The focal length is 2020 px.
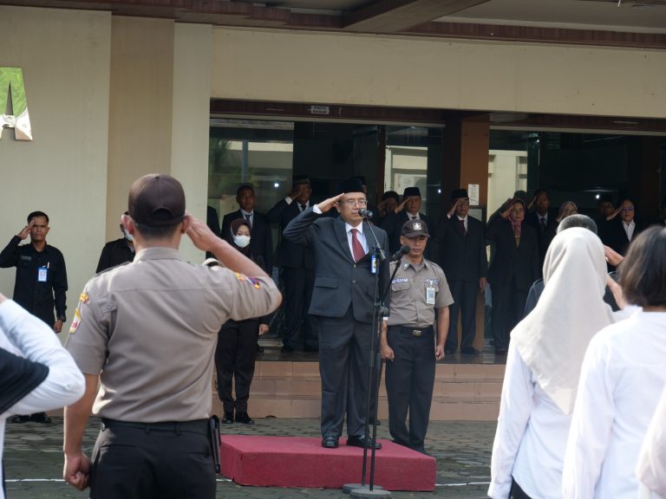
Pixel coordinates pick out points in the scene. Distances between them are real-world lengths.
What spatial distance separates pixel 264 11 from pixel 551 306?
1297 cm

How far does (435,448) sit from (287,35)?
5.42m

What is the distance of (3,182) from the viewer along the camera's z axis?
1869 centimetres

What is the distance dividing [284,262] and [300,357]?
5.22ft

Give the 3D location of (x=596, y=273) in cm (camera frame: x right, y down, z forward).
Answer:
(92, 8, 702)

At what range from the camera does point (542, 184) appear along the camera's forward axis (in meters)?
28.3

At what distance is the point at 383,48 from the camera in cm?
2128

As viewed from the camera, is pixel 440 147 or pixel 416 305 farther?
pixel 440 147

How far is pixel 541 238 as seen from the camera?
25528 mm

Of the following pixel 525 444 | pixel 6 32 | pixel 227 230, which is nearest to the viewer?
pixel 525 444

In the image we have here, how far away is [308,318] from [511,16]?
4.35 meters

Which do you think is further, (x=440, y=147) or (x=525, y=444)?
(x=440, y=147)

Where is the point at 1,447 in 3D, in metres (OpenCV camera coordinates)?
(-0.86, 0.52, 5.24)

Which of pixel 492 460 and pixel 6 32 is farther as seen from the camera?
pixel 6 32

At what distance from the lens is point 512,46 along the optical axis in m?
21.8

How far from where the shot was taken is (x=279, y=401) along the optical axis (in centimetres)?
1978

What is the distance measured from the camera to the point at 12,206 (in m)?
18.8

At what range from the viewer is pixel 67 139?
62.4 feet

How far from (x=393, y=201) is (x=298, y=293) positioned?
2.30 m

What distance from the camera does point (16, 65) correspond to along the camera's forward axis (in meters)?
18.7

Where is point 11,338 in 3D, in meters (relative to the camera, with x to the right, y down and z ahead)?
(-0.79, 0.22, 4.95)

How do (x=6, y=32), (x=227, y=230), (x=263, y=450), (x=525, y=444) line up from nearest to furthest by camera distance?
1. (x=525, y=444)
2. (x=263, y=450)
3. (x=6, y=32)
4. (x=227, y=230)

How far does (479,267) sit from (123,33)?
626 centimetres
